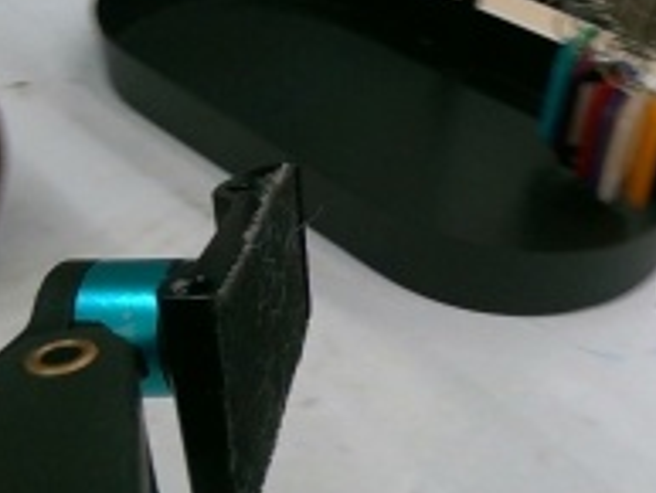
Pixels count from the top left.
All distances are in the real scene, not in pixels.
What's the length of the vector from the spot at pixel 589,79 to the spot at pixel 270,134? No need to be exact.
14 cm

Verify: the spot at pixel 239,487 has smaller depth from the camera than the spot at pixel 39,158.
Yes

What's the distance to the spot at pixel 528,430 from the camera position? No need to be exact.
21 cm

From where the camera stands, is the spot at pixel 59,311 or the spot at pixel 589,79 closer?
The spot at pixel 59,311

